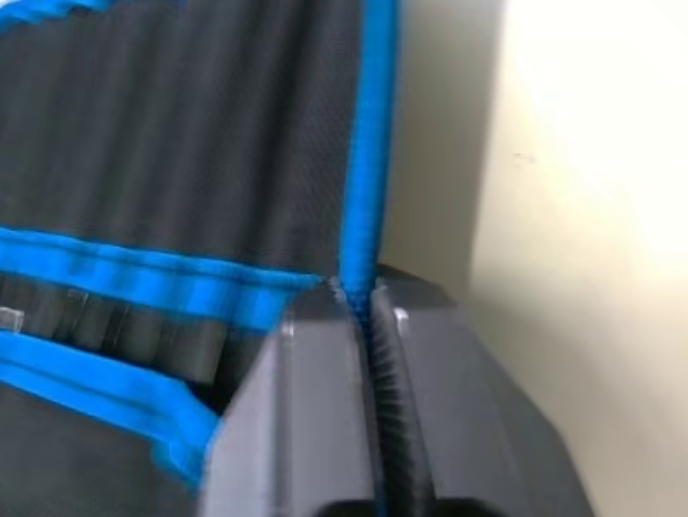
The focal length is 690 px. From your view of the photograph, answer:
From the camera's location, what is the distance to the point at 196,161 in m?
0.141

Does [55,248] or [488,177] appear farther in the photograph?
[55,248]

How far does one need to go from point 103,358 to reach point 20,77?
11.6 cm

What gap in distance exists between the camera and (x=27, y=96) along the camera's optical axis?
0.663 feet

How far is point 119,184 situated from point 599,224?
10.8cm

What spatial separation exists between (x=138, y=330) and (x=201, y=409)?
0.028 meters

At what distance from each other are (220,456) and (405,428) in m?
0.018

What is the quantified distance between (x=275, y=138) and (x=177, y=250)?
0.100 feet

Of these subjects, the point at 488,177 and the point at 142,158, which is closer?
the point at 488,177

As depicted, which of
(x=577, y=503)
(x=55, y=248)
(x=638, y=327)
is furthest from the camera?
(x=55, y=248)

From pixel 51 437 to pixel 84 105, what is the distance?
8.9 centimetres

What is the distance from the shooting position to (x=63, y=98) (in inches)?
7.47

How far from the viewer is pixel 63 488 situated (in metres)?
0.142

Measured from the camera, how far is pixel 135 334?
13.8 cm

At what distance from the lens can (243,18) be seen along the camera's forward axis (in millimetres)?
143

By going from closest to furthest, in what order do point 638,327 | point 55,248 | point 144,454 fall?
1. point 638,327
2. point 144,454
3. point 55,248

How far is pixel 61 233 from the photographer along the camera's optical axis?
0.559 ft

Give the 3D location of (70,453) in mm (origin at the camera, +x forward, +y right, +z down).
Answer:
(143, -59, 42)

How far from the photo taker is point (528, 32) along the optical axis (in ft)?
0.390

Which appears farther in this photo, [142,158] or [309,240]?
[142,158]

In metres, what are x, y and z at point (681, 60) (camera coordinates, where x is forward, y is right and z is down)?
(0.106, 0.051, -0.030)

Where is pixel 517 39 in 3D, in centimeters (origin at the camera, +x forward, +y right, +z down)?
(11.9, 3.0, -3.8)

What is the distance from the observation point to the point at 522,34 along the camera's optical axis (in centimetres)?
11.9
